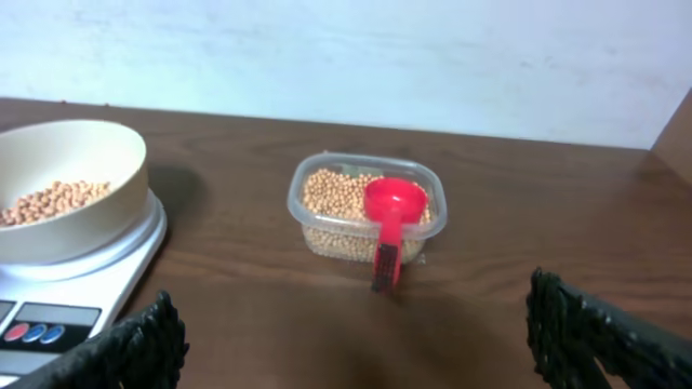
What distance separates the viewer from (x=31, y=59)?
568mm

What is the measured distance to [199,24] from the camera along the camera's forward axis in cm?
52.1

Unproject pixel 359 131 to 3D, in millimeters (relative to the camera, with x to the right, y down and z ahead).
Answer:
(29, -105, 603)

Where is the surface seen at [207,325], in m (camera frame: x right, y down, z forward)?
(-0.121, 0.119, 0.311)

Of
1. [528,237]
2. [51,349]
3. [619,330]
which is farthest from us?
[528,237]

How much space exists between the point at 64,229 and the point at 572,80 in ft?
2.23

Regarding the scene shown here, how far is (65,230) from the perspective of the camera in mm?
273

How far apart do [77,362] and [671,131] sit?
0.81m

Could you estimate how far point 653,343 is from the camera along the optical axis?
0.06 meters

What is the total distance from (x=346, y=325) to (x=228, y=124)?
0.41 m

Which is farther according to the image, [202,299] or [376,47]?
[376,47]

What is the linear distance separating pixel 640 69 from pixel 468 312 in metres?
0.50

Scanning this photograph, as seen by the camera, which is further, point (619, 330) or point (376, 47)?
point (376, 47)

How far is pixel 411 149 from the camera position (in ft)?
1.87

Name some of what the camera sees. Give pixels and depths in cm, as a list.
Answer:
- bowl (65, 188): 37.0 cm

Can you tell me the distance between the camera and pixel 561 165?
1.852 feet

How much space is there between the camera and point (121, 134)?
0.37 m

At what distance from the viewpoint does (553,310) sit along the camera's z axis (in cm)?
8.0
